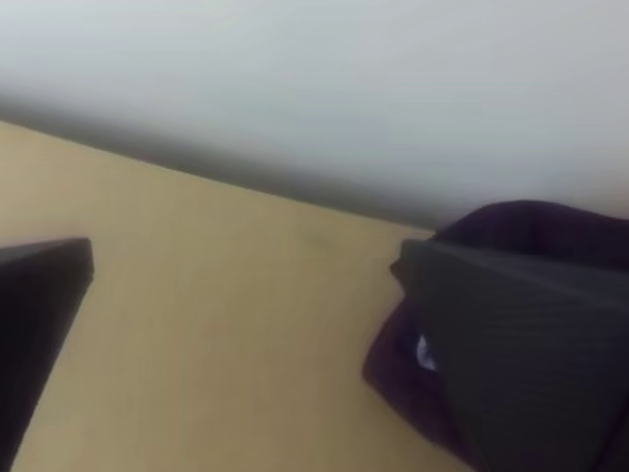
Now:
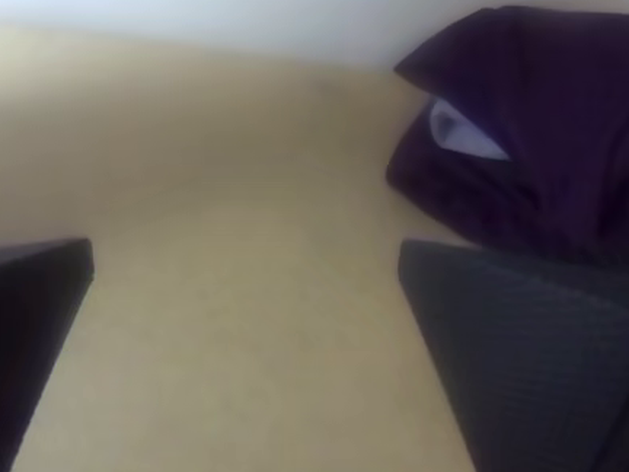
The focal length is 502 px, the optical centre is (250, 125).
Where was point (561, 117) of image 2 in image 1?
hidden
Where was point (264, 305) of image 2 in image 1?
out of view
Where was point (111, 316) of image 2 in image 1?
out of view
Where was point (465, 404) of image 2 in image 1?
on the gripper
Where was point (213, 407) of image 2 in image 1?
out of view
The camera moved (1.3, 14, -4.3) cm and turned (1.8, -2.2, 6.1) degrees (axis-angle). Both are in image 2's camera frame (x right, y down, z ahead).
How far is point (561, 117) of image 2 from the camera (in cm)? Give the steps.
In image 1: hidden, so can't triangulate
Depth by eye ≈ 23.6 cm
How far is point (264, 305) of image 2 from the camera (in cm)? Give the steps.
In image 1: out of view, so can't triangulate
Depth by eye ≈ 27.8 cm
